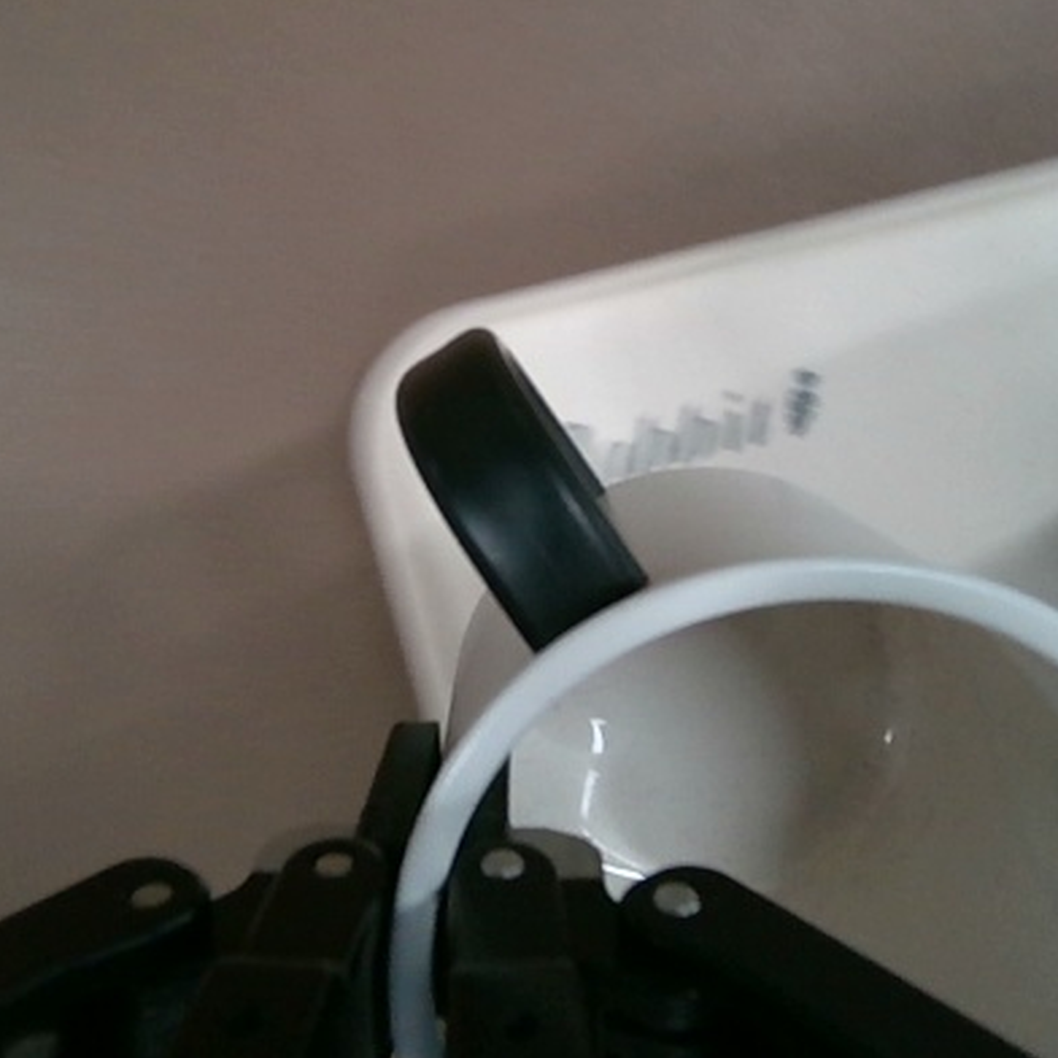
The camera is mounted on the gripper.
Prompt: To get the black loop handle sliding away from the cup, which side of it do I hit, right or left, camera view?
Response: right

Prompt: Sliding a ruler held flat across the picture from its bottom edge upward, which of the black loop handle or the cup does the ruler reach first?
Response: the cup

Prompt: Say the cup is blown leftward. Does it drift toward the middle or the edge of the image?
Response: the middle

